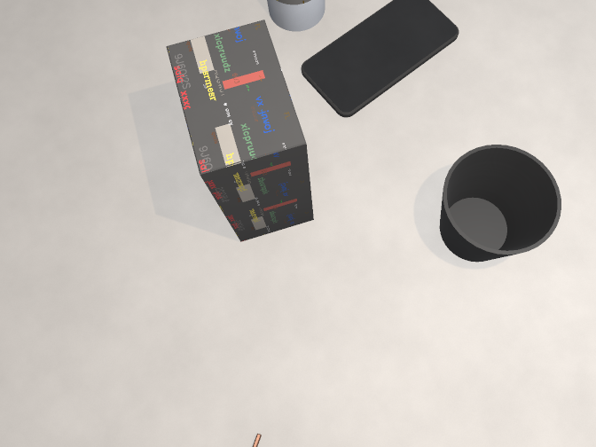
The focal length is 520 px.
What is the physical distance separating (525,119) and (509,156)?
11.3 cm

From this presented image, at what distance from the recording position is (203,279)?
0.47 m

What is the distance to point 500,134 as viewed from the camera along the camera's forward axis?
49.8 cm

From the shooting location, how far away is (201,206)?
0.49 m

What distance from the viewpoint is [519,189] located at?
17.12 inches

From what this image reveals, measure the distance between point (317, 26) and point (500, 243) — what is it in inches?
11.39

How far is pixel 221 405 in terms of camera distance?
1.440ft

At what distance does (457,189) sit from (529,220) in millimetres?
64

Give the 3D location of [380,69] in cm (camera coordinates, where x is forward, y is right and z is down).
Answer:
(51.8, 8.3, -15.3)

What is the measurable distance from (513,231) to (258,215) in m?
0.22

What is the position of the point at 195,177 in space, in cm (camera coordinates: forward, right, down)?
(50.3, -9.8, -4.4)

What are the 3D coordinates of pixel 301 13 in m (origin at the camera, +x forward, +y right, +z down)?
(0.521, 0.004, -0.209)

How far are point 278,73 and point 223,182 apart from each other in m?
0.08

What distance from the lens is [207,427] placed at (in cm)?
43.4

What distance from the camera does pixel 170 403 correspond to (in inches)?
17.40

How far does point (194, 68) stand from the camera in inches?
13.89

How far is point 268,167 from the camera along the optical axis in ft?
1.14

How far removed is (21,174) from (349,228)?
0.32m
